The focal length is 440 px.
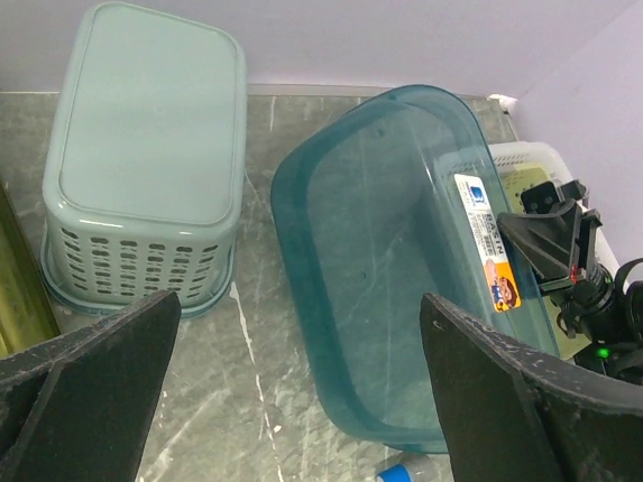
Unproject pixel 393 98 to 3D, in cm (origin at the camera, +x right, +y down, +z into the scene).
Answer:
(6.5, -13.0, 40.1)

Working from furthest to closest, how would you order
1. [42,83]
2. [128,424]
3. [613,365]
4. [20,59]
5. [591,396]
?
[42,83] > [20,59] > [613,365] > [128,424] > [591,396]

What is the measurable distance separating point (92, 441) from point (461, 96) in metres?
0.872

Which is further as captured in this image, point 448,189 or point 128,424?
point 448,189

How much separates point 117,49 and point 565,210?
0.440m

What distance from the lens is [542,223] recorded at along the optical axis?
15.99 inches

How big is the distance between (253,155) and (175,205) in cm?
27.0

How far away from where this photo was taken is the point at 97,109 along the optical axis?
1.178 feet

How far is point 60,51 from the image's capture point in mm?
493

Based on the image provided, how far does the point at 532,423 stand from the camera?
0.259 feet

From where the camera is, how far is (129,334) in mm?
103

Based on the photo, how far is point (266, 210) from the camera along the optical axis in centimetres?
58.4

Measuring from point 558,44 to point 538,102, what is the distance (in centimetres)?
12.8

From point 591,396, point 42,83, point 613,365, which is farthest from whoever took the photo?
point 42,83

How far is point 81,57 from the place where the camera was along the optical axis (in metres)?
0.371

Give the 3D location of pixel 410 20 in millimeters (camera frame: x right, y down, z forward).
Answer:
(123, -307, 615)

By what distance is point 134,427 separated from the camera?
0.107m

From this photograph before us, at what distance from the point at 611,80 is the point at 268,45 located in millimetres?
580

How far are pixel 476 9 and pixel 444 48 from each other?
77mm

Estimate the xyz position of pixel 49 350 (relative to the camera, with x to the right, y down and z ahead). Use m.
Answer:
(-0.054, 0.022, 0.086)

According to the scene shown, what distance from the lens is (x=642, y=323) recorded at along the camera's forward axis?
16.13 inches

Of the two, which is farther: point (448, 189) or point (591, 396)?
point (448, 189)

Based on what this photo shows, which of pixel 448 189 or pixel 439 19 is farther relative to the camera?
pixel 439 19
